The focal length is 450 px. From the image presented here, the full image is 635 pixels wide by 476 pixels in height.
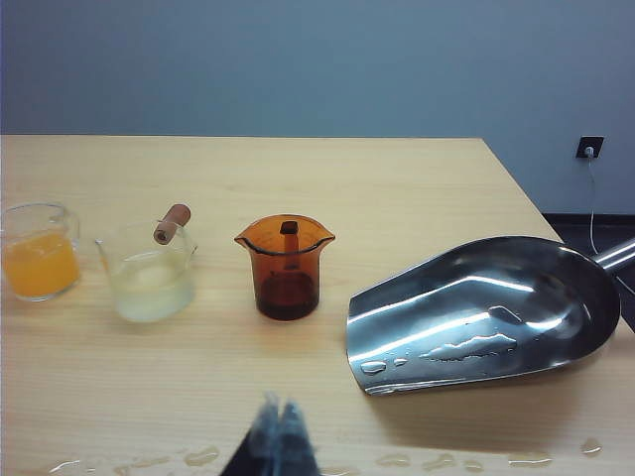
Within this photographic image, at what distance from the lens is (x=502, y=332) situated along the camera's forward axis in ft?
1.000

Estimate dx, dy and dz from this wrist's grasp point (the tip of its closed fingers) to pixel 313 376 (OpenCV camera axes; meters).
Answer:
(0.002, 0.053, 0.194)

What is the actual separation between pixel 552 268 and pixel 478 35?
1505 millimetres

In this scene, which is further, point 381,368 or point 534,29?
point 534,29

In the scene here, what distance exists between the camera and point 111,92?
169.3 centimetres

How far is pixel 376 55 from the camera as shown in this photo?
1583 mm

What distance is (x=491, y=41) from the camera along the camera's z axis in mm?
1590

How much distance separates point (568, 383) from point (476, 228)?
0.195 metres

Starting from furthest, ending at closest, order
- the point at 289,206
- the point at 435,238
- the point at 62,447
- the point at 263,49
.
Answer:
the point at 263,49 > the point at 289,206 > the point at 435,238 > the point at 62,447

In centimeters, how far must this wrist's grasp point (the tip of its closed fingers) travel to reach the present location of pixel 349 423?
18.0

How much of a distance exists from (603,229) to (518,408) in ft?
6.624

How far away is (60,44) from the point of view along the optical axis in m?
1.605

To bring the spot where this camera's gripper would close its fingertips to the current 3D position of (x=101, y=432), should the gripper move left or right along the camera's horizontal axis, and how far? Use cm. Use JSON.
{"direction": "left", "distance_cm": 11.6}

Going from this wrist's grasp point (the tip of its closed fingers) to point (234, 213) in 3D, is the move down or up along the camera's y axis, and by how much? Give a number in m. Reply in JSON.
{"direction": "up", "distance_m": 0.062}

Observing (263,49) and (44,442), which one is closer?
(44,442)

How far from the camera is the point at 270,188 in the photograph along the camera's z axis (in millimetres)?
535

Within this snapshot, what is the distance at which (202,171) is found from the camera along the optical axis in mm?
584

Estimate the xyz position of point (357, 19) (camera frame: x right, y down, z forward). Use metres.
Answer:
(0.115, -0.728, 1.517)

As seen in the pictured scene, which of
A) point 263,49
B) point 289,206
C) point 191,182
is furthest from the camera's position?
point 263,49

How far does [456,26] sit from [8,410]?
1.663 m

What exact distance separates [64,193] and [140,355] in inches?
12.11

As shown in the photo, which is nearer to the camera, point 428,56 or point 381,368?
point 381,368

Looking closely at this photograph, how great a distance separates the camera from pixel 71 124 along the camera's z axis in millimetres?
1780

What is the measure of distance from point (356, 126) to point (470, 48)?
1.568ft

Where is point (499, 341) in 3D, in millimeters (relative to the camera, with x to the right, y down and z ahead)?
(117, 70, 300)

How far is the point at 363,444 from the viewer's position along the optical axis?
9.78 inches

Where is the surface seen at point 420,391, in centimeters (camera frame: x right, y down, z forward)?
(6.0, 9.6, 27.9)
